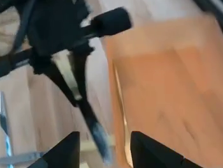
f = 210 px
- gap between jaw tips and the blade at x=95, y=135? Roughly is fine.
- Around 14cm, I'd say.
